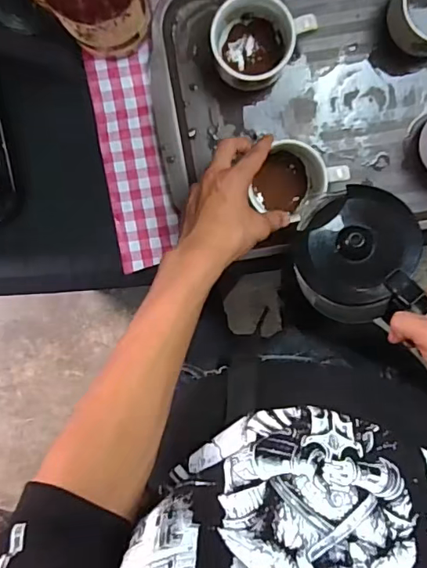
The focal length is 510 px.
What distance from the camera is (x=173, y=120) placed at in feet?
1.811

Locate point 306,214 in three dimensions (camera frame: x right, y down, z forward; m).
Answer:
(0.090, -0.067, 0.487)

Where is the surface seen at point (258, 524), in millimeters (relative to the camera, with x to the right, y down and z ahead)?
(25, 131, 281)

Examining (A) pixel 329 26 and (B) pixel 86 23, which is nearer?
(B) pixel 86 23

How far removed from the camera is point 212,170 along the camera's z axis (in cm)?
44.7

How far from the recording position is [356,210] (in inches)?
18.46

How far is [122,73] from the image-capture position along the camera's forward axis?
55.4 centimetres

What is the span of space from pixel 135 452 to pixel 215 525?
0.280 feet

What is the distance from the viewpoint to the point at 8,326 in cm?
127.9

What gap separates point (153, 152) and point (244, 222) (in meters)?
0.185

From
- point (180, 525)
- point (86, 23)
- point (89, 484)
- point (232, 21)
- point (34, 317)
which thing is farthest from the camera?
point (34, 317)

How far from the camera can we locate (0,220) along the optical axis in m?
0.545

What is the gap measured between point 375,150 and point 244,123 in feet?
0.493

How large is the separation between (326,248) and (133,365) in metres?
0.216

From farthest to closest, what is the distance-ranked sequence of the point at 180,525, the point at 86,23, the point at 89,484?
the point at 86,23 → the point at 89,484 → the point at 180,525

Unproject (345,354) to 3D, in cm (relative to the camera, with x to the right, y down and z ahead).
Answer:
(13.2, 7.1, 51.1)

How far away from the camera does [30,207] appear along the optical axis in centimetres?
57.5

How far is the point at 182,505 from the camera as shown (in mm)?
287

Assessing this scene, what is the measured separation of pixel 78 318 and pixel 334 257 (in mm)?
915

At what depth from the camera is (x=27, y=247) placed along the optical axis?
585 millimetres

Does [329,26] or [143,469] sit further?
[329,26]

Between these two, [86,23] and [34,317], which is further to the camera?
[34,317]

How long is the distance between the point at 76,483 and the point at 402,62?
1.714 feet
